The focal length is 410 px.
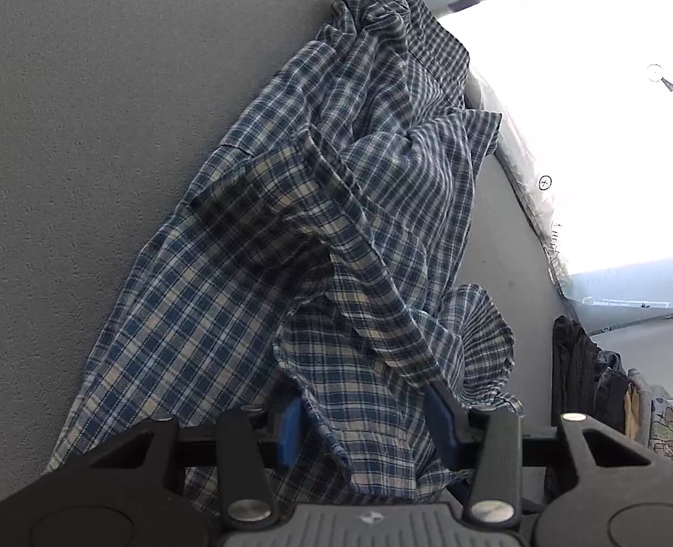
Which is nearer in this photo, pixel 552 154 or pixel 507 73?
pixel 507 73

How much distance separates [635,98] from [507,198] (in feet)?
0.89

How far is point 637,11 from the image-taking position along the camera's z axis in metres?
0.31

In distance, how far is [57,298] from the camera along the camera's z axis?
0.16 meters

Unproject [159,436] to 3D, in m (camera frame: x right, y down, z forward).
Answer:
(-0.042, 0.037, 0.085)

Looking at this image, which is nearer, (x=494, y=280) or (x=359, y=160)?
(x=359, y=160)

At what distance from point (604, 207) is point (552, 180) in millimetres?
120

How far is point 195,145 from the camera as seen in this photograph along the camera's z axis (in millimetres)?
230

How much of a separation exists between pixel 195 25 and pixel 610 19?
0.45m

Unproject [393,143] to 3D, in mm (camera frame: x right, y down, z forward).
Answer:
(35, -82, 249)

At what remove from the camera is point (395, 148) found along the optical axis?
0.25 m

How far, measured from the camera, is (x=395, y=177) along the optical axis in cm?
24.2

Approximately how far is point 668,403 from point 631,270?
0.30m

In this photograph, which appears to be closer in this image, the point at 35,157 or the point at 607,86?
the point at 35,157

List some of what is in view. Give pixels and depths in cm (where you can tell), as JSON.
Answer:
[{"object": "blue-and-white checked shirt", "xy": [327, 245]}, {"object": "grey table", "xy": [68, 112], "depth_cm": 17.1}]

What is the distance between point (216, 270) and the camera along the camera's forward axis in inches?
7.54

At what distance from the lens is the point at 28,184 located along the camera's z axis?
154 millimetres

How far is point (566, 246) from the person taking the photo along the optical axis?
75.1 cm
